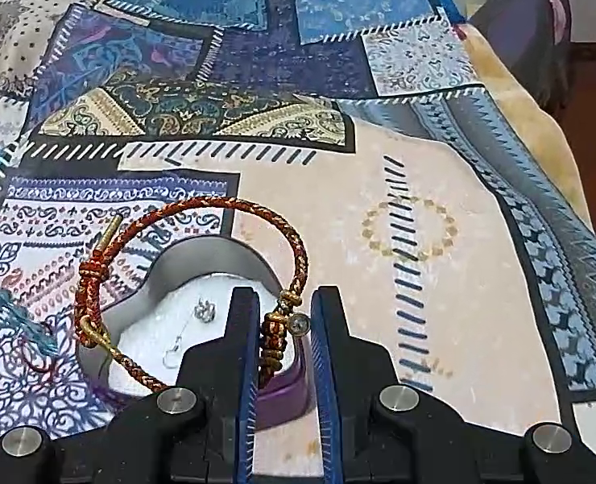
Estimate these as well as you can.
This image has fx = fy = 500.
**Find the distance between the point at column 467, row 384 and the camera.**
20.0 centimeters

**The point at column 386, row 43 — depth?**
59.3 centimeters

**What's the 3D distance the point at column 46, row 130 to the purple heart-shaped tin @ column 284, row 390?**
27.9 centimeters

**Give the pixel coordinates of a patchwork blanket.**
column 453, row 229

